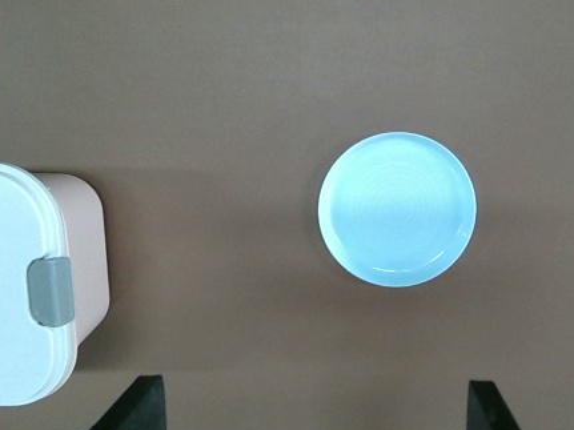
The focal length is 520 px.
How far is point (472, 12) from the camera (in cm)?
58.2
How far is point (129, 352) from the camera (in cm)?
65.7
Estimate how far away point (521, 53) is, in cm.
59.0
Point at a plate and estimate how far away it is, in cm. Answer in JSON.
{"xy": [397, 196], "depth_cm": 61.3}
